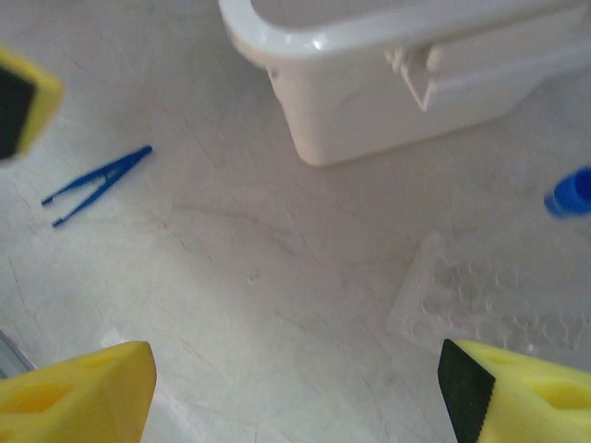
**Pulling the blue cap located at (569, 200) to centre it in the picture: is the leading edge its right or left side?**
left

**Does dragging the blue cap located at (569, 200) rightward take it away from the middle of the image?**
yes

